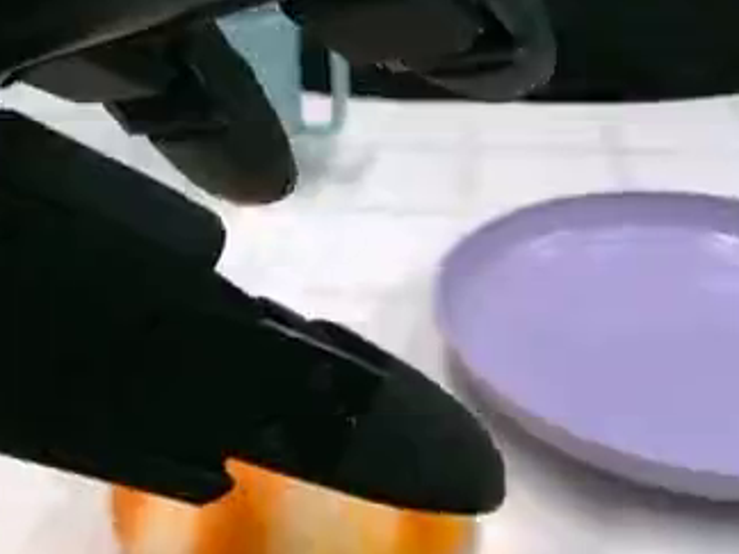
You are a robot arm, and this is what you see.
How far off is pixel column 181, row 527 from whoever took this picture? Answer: 9.4 inches.
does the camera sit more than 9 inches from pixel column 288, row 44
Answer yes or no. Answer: yes
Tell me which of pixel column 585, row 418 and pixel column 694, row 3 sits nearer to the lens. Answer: Pixel column 585, row 418 sits closer.
